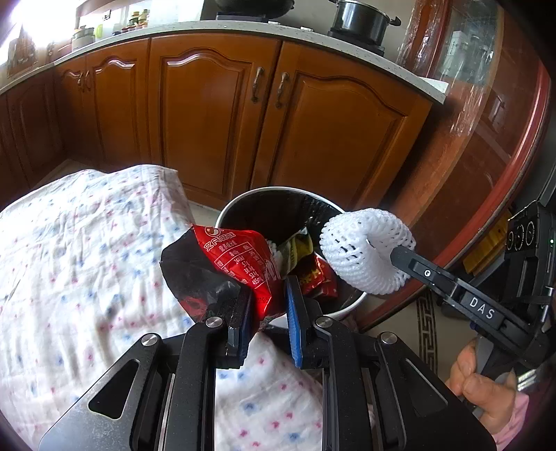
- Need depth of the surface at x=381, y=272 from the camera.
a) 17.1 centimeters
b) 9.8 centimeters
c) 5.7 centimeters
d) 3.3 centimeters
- a)
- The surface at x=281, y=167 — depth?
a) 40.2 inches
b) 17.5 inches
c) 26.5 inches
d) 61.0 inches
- c)
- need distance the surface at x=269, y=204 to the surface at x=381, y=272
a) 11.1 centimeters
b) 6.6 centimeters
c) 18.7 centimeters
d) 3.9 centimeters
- c)
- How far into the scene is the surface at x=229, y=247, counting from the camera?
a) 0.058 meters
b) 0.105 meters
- b)
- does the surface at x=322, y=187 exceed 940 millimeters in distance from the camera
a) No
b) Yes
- a)
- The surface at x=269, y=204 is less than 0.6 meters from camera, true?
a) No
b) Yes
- b)
